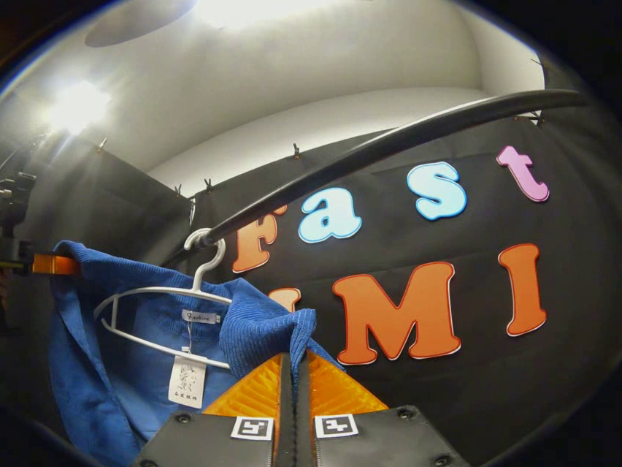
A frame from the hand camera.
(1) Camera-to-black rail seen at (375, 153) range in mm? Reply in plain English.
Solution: 152 mm.
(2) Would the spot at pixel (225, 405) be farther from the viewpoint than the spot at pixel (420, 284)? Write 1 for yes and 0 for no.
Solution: 0
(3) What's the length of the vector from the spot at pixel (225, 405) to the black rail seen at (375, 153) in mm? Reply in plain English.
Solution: Estimated: 187 mm.
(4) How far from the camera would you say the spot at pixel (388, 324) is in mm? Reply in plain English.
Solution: The camera is 605 mm from the spot at pixel (388, 324).
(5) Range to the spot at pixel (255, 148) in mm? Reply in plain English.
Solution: Estimated at 1423 mm.
